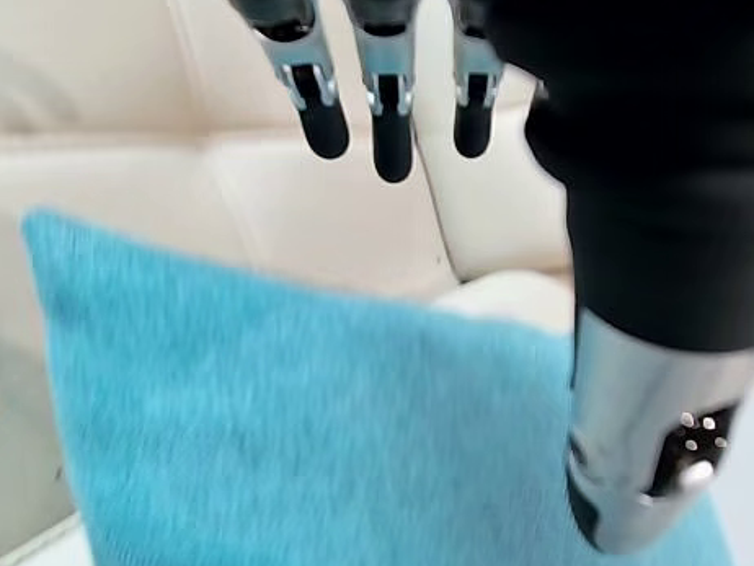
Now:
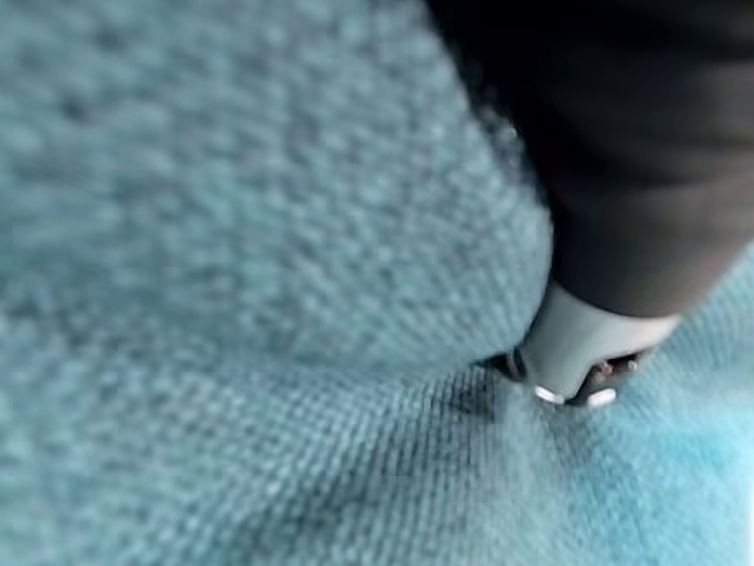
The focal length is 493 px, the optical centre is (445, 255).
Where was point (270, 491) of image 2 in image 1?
out of view
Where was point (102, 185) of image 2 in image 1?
out of view
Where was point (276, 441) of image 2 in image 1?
out of view
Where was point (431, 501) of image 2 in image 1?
out of view
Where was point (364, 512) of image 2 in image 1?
out of view
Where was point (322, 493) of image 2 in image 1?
out of view
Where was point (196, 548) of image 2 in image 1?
out of view
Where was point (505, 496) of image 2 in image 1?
out of view
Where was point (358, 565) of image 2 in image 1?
out of view
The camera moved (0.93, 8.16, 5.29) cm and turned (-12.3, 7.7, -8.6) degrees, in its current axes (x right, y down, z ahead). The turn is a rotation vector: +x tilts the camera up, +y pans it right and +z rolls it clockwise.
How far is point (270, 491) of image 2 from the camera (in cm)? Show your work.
Match in image 1: out of view, so can't triangulate
Estimated depth ≈ 6.7 cm
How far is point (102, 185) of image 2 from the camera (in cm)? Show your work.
Match in image 1: out of view, so can't triangulate
Estimated depth ≈ 5.0 cm
